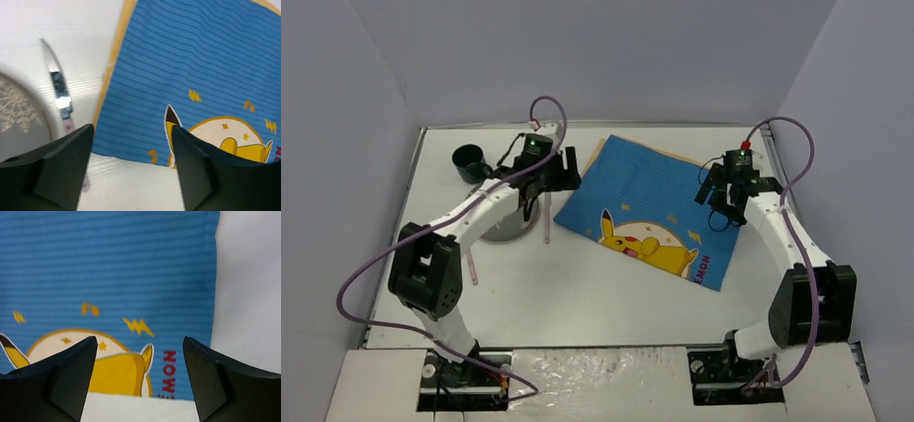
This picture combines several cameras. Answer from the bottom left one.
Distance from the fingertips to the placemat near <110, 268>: 0.142 m.
